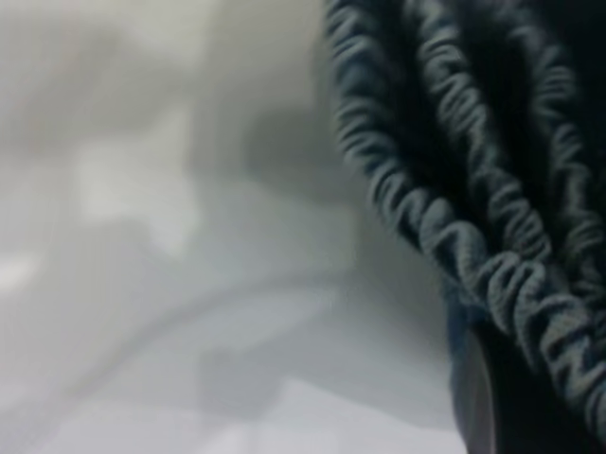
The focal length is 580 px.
Measured from the camera, the surface at (513, 436) is 8.5 cm away.
Measured from the camera, the surface at (2, 349) is 12.5 cm away.
Measured from the camera, the surface at (4, 343) is 12.5 cm away.
Measured from the camera, the surface at (4, 182) is 12.5 cm away.
Measured from the camera, the surface at (4, 141) is 12.5 cm away.
Measured from the camera, the surface at (2, 128) is 12.5 cm away.
The segment joining the surface at (4, 141) and the surface at (4, 182) has a length of 0.9 cm.
The segment joining the surface at (2, 128) and the surface at (2, 349) has a length of 4.7 cm.
